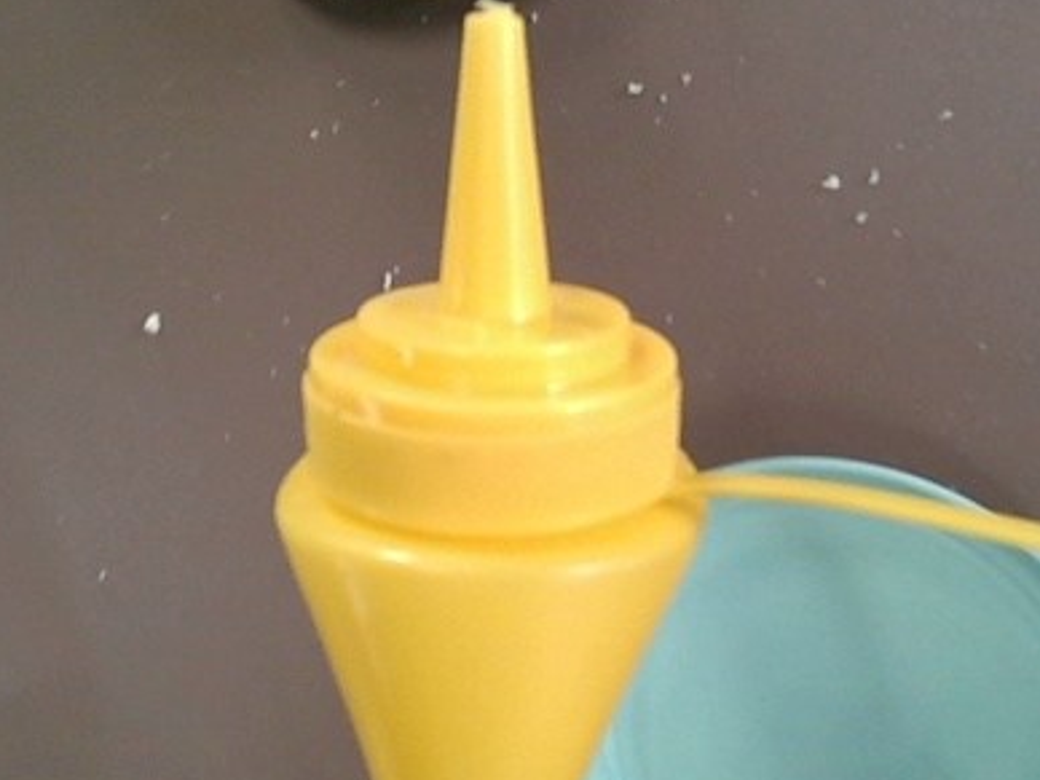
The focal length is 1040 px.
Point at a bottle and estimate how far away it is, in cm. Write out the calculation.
Pixel: (489, 537)
Edge pixels: (284, 479), (661, 619)
Span in pixels = √((661 − 284)² + (619 − 479)²) = 402 px
Real span ≈ 3.8 cm
Depth = focal length × real span ÷ span in pixels = 1040 × 3.8 ÷ 402 = 9.8 cm
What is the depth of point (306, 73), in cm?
40.8
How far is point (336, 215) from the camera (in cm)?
40.9
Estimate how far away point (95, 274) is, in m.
0.47
